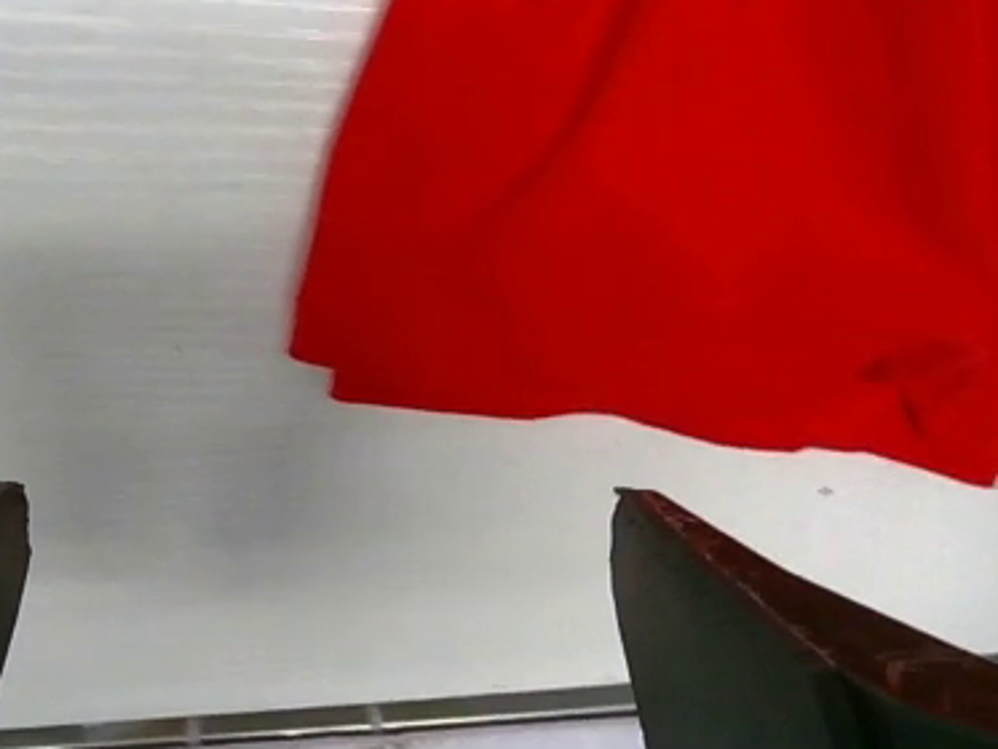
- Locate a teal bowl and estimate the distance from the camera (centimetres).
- not in frame
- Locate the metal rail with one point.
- (322, 718)
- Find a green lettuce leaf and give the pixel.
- no green lettuce leaf in view
